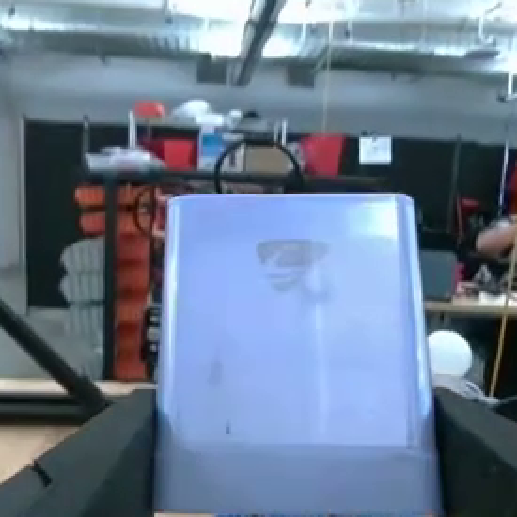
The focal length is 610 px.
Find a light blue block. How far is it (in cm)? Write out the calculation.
Pixel: (288, 354)
Opposite edges: (297, 194), (297, 516)
Size in the image = 516 − 194 = 322 px
Real size ≈ 5.1 cm
Distance = focal length × real size / size in the image = 610 × 5.1 / 322 = 9.7 cm
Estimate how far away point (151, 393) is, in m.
0.100
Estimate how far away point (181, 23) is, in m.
4.767
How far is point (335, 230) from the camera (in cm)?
9.8
